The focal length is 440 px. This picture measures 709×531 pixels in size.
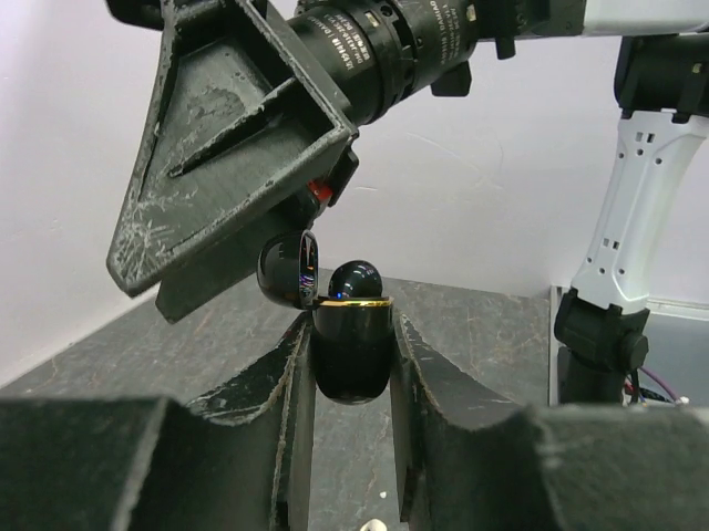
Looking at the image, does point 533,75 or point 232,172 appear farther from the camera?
point 533,75

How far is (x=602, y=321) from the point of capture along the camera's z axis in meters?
0.451

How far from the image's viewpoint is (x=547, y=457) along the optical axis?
0.032m

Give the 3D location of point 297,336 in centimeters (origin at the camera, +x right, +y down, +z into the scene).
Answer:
(-1.8, 1.9, 12.1)

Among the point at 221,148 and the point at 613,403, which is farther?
the point at 613,403

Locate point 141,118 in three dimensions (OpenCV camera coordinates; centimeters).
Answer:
(-40.5, -27.4, 79.4)

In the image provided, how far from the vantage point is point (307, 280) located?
12.0 cm

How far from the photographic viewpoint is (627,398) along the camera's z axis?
0.536 metres

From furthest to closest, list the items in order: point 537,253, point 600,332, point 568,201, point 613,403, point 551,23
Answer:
point 537,253 > point 568,201 > point 613,403 > point 600,332 > point 551,23

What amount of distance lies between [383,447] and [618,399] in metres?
0.276

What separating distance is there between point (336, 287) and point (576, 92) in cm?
70.3

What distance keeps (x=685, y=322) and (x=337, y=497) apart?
2.019 ft

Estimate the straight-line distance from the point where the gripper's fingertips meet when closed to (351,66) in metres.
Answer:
0.109

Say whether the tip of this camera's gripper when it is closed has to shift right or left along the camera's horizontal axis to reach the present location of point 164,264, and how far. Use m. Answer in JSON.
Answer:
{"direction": "left", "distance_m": 0.056}

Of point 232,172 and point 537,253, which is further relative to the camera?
point 537,253

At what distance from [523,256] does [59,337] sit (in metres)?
0.803

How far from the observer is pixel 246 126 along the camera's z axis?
135 mm

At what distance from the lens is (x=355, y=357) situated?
11.2 centimetres

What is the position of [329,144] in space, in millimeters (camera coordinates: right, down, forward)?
(-10, -38, 132)

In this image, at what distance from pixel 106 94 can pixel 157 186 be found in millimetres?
749

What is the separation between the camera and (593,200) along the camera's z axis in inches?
28.27

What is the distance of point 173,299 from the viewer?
0.201 m

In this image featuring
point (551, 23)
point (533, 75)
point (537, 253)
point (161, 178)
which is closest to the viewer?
point (161, 178)

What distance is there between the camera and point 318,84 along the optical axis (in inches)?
6.24

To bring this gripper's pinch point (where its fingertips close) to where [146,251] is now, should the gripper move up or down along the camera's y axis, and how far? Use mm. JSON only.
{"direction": "up", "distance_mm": 23}

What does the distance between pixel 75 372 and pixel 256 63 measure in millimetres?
650

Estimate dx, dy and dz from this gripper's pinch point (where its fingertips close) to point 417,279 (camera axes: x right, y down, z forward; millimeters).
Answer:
(116, 6, 739)
